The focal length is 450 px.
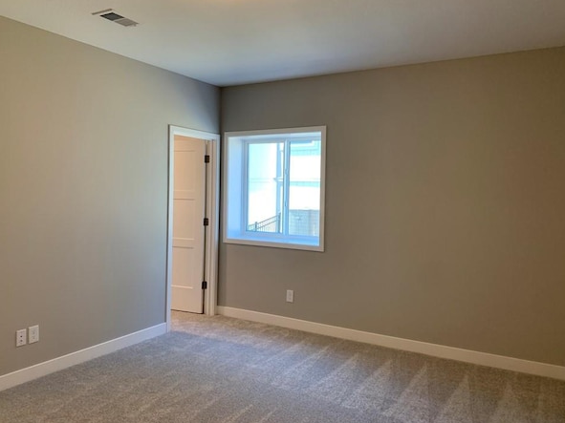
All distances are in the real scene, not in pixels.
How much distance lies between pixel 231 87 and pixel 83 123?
5.90ft

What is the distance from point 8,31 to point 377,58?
2694mm

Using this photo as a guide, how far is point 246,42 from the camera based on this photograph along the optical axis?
3347 millimetres

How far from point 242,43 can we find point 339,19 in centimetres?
83

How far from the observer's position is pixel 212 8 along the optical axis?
8.94ft

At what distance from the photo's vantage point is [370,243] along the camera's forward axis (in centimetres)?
411

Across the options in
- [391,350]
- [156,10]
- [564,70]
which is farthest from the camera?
[391,350]

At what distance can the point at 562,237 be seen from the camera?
3.37 m

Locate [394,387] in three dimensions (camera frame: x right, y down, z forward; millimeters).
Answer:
(782, 1231, 3213)

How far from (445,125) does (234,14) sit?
1.96m

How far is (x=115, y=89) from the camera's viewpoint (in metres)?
3.71

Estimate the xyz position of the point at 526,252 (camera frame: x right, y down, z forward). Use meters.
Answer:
(1.85, 0.31, 3.49)

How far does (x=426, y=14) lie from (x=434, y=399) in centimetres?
246

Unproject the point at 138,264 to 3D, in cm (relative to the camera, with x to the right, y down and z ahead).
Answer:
(-128, 47, 402)

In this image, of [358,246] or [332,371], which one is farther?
[358,246]

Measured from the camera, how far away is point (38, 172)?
3.18m

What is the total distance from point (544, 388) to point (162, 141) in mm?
3628

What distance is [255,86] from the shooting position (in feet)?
15.4

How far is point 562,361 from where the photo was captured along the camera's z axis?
3414 mm

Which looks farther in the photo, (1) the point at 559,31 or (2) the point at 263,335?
(2) the point at 263,335

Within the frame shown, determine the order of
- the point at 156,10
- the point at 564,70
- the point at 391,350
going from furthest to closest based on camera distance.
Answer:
the point at 391,350
the point at 564,70
the point at 156,10

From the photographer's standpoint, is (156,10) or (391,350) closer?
(156,10)

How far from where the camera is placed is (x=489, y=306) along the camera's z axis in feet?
12.0
